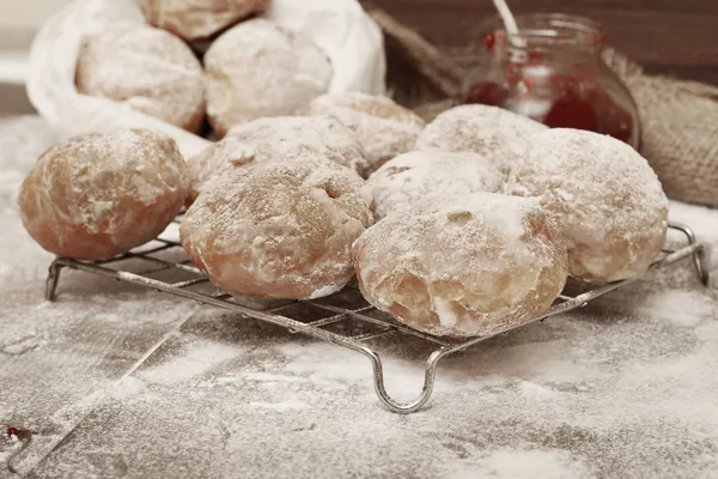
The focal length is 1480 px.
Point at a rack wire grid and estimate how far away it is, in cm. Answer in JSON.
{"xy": [333, 305], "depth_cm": 66.1}
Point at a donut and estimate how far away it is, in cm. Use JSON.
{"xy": [462, 265], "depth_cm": 57.6}
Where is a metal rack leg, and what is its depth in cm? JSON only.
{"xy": [383, 390], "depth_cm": 57.2}
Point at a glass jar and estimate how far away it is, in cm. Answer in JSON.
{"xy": [554, 76], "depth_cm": 80.4}
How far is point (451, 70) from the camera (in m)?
1.003
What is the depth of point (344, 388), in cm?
59.0
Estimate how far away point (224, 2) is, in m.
0.897
